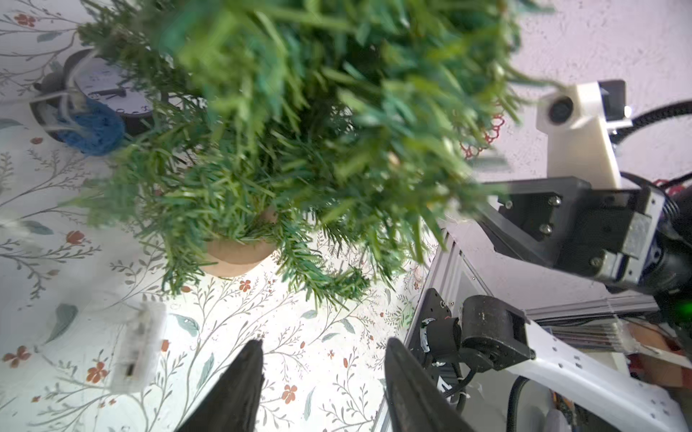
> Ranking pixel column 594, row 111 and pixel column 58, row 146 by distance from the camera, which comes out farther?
pixel column 58, row 146
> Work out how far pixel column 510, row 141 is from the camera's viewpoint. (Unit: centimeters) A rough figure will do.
roughly 51 cm
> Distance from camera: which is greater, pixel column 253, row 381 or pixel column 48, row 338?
pixel column 48, row 338
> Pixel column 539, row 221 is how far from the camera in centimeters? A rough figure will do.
roughly 18 cm
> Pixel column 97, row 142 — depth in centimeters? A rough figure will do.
roughly 24 cm
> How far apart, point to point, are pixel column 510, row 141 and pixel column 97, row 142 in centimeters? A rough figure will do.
roughly 67 cm
